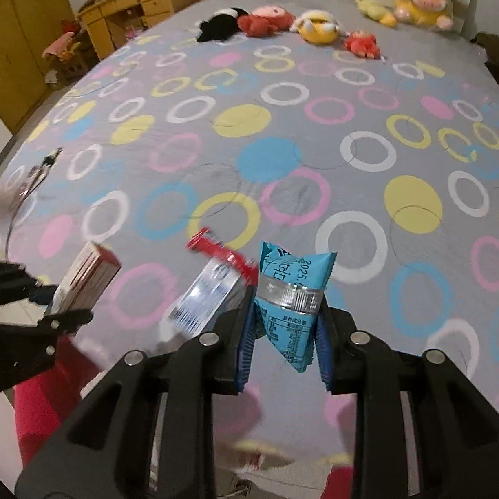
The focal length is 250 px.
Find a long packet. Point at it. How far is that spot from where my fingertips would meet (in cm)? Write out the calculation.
Where the fingertips would meet: pixel (287, 300), depth ≈ 12.9 cm
Long packet: pixel (290, 282), depth ≈ 10.0 cm
Ahead = object depth - fingertip depth = 10.0 - 12.9 = -2.9 cm
Right of the fingertips ≈ 0.1 cm
Down from the fingertips ≈ -1.6 cm
Distance = √(ahead² + right² + down²) = √((-2.9)² + 0.1² + (-1.6)²) = 3.3 cm
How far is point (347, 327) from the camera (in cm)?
8.9
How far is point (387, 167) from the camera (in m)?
0.41
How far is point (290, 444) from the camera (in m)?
0.22
